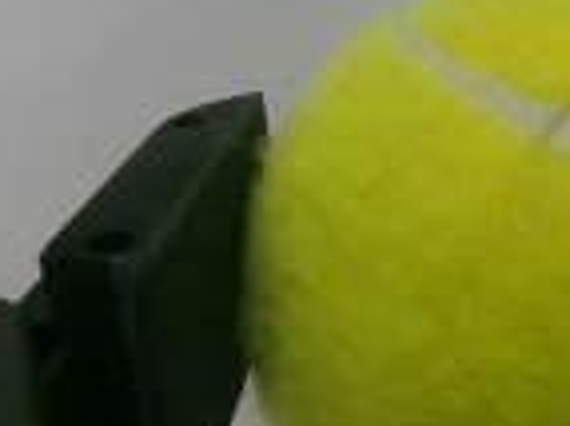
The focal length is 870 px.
Input: depth from camera for the spot at pixel (480,1)
Use cm.
Output: 6.5 cm.
Input: Judging from the image, how far is the spot at pixel (480,109) from the spot at pixel (380,280) in cm?
Output: 1.4 cm.
Input: Which is farther away in this picture, the spot at pixel (380,280) or the spot at pixel (25,252)?
Output: The spot at pixel (25,252).
Input: At what distance from the camera does the spot at pixel (137,400) appear in cm?
Output: 8.0 cm.
Input: So how far away from us is the spot at pixel (380,45) in this picture in cm?
Output: 6.9 cm.
Input: Distance of the spot at pixel (480,109) from the lens in cm?
Output: 5.9 cm.
Input: What's the depth of the spot at pixel (281,416) in this frame in cm?
Output: 7.5 cm.
Input: Distance between the spot at pixel (480,1) and the spot at pixel (380,45) please
Use cm.
Output: 0.9 cm.
